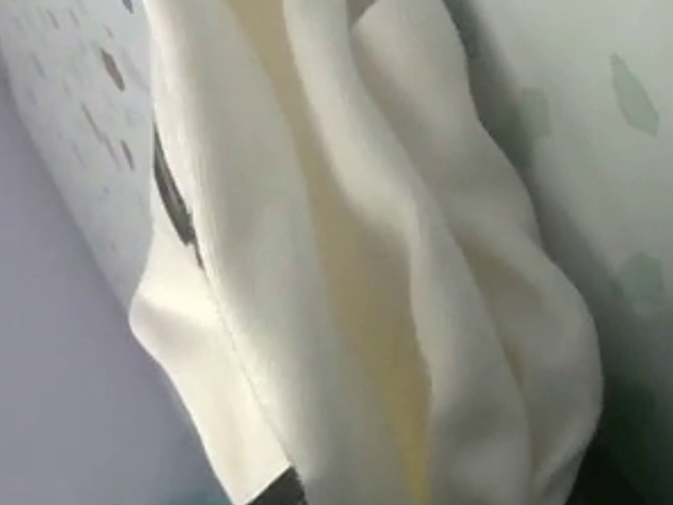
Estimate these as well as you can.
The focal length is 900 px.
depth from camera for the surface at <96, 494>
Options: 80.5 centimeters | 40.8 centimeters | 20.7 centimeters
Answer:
80.5 centimeters
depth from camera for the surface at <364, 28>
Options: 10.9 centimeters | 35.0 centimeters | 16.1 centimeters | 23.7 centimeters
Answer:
10.9 centimeters
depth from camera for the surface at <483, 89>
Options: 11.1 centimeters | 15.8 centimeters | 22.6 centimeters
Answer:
11.1 centimeters
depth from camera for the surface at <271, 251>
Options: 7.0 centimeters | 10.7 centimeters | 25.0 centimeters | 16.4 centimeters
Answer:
10.7 centimeters
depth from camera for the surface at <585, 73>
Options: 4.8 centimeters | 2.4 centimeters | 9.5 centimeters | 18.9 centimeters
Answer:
9.5 centimeters
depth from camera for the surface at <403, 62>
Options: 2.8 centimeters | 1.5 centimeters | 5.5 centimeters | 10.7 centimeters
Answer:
10.7 centimeters
